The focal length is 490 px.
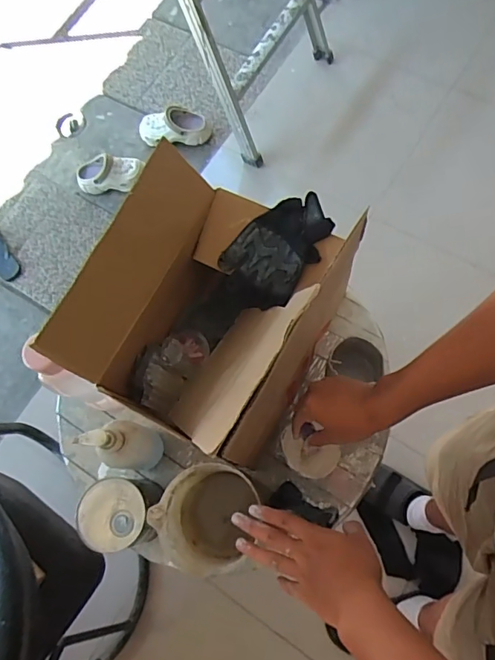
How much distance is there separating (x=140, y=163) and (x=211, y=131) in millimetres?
300

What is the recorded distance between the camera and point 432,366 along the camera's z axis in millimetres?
508

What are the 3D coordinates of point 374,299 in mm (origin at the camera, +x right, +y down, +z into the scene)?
(400, -97, 1536)

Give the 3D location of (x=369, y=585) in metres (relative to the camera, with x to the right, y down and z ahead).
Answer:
(0.118, 0.246, 0.471)

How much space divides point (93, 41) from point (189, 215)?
73.86 inches

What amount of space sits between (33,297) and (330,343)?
1.253 metres

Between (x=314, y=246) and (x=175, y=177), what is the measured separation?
229mm

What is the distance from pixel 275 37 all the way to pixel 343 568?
164.1cm

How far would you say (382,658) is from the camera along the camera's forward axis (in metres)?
0.402

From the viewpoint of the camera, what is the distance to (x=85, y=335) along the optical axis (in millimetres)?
661

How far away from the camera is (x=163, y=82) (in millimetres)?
1956

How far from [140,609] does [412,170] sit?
5.803ft

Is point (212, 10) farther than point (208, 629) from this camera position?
Yes

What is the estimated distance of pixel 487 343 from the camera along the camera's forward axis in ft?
1.517

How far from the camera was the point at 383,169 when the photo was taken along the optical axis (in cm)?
188.8

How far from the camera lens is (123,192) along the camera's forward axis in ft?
5.952

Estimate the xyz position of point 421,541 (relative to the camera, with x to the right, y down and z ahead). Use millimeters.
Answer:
(456, 556, 1286)

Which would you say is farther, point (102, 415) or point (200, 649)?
point (200, 649)

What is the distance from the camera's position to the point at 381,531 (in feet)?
4.347

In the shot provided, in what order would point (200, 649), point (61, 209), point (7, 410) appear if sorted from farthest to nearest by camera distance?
1. point (61, 209)
2. point (7, 410)
3. point (200, 649)

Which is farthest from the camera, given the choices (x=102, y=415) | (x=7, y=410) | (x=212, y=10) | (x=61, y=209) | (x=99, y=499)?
(x=212, y=10)

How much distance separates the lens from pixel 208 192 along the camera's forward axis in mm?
771

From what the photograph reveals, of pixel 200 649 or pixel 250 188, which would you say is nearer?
pixel 200 649
